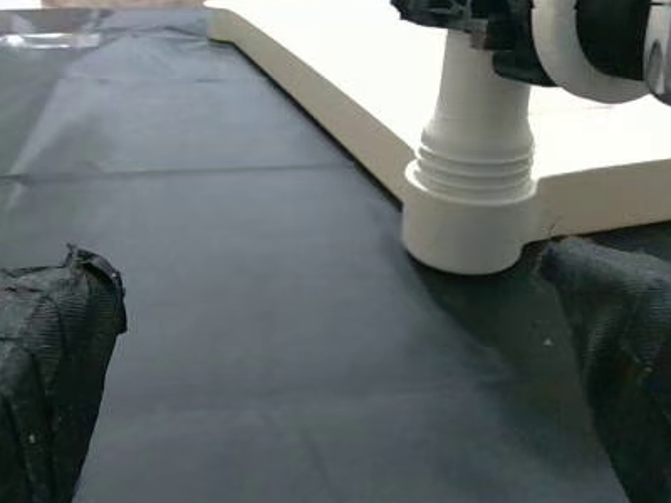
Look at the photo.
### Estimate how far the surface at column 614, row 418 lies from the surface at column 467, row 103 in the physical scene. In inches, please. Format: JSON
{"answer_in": 7.4}

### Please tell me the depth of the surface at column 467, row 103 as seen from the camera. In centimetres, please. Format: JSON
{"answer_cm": 25.9}

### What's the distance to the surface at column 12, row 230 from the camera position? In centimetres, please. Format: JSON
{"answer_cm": 31.1}

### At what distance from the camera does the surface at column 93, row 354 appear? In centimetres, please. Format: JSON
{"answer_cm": 8.6}

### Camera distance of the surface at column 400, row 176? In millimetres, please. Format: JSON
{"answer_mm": 344}

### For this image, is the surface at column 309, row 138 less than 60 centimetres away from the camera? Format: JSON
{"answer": true}

